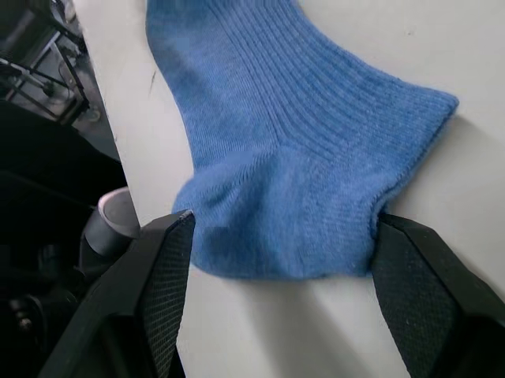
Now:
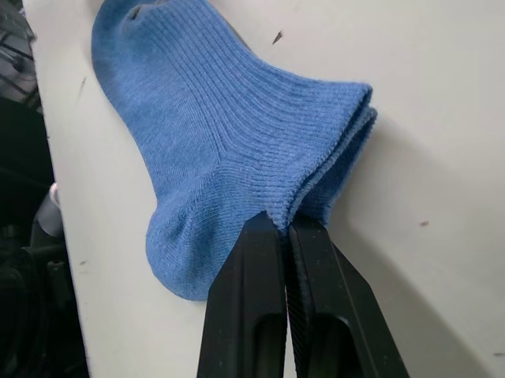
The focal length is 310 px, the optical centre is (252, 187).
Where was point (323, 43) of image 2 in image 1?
out of view
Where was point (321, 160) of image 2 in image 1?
moved
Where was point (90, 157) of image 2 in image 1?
[172, 158]
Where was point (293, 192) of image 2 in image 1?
moved
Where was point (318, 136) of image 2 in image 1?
moved
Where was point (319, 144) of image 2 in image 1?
moved
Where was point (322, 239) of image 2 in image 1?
on the gripper
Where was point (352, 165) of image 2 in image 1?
moved
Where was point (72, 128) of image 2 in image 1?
[144, 128]
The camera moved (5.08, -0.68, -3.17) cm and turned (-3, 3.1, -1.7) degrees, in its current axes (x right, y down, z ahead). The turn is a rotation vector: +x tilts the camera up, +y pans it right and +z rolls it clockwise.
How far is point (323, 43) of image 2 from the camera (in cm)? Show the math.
In image 1: out of view, so can't triangulate
Estimated depth ≈ 12.8 cm
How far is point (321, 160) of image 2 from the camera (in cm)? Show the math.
In image 1: it moved, so can't triangulate
Estimated depth ≈ 9.0 cm
